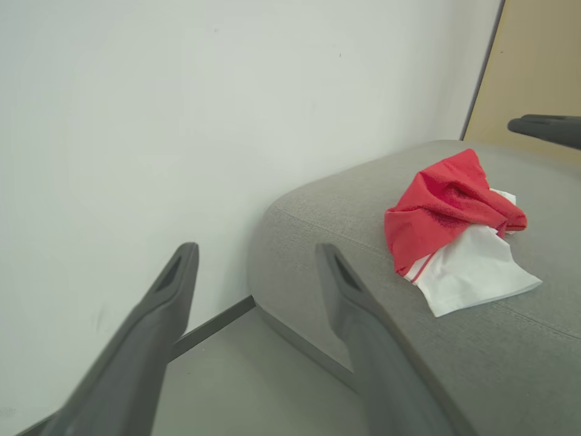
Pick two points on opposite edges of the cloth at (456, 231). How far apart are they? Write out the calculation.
Physical size ≈ 18.4 cm
Endpoints: (435, 164), (480, 303)
Apparent size = √((480 − 435)² + (303 − 164)²) = 146 px
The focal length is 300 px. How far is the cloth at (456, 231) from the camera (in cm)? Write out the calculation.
Distance from the camera = focal length × physical size ÷ apparent size = 300 × 18.4 ÷ 146 = 37.8 cm
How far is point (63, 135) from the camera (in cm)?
34.4
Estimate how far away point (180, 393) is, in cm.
55.0
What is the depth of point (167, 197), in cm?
47.4
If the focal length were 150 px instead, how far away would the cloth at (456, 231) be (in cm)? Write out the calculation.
Distance from the camera = focal length × physical size ÷ apparent size = 150 × 18.4 ÷ 146 = 18.9 cm
